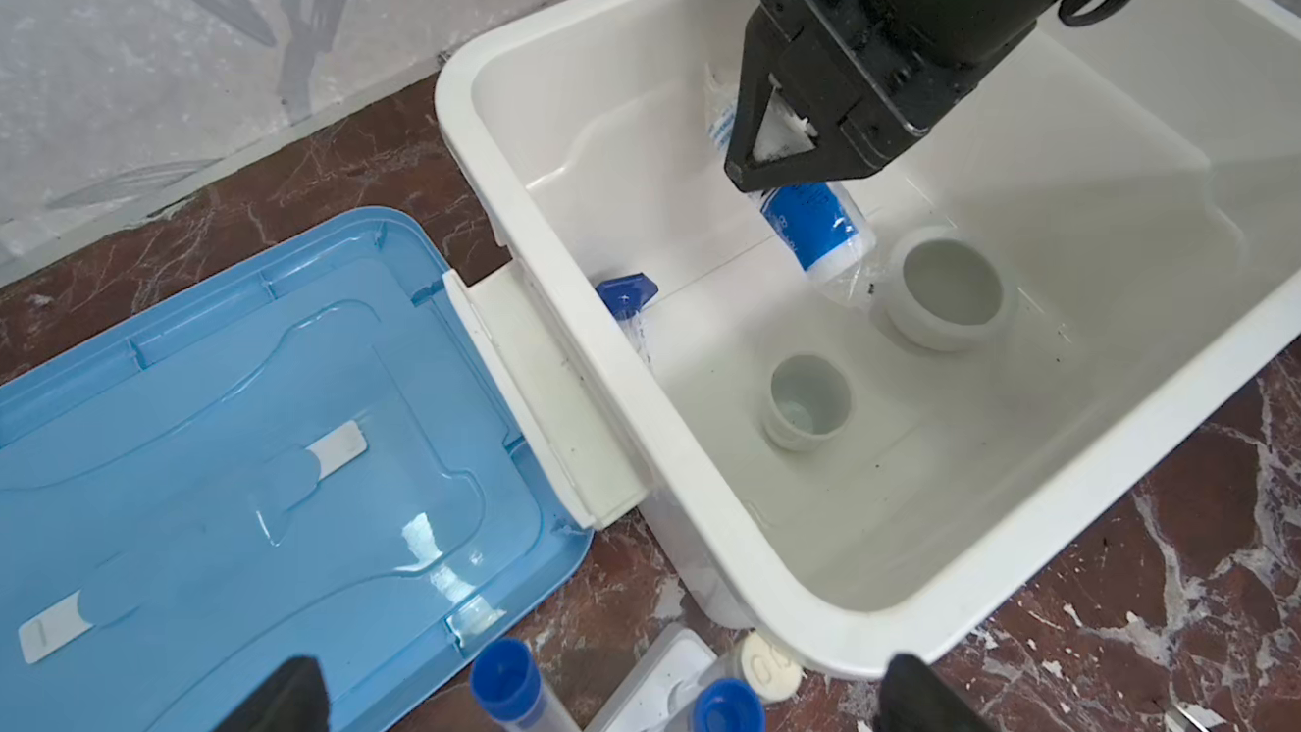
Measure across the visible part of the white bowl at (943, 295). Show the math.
True size ≈ 6.9 cm
Opposite edges: (905, 336), (984, 249)
Size in the image = √((984 − 905)² + (336 − 249)²) = 118 px
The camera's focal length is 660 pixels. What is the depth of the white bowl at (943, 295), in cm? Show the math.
Distance from the camera = focal length × true size ÷ size in the image = 660 × 6.9 ÷ 118 = 38.6 cm
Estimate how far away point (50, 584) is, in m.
0.312
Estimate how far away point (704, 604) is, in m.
0.309
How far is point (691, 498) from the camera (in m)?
0.171
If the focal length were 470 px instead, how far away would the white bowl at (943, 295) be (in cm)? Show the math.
Distance from the camera = focal length × true size ÷ size in the image = 470 × 6.9 ÷ 118 = 27.5 cm
